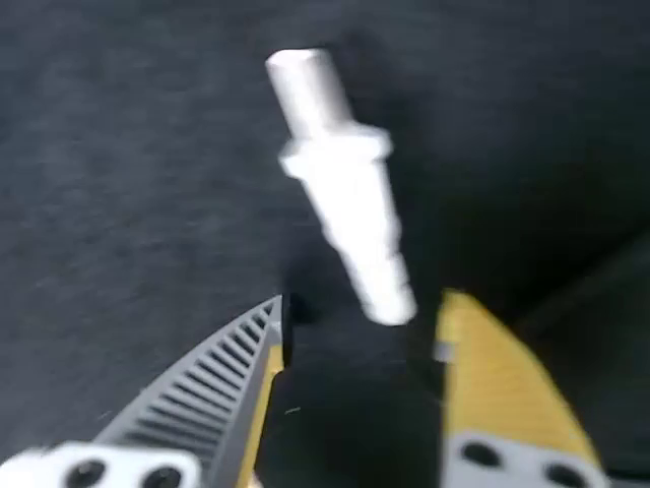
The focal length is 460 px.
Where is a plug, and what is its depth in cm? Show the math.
Position in the image: (340, 183)
Edges: (278, 52), (409, 280)
Apparent span = sqrt((409 - 278)**2 + (280 - 52)**2) = 263 px
Physical span ~ 6.3 cm
Depth = focal length * physical span / apparent span = 460 * 6.3 / 263 = 11.0 cm
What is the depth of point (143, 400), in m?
0.088
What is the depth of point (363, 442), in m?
0.155
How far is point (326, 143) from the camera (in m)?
0.099
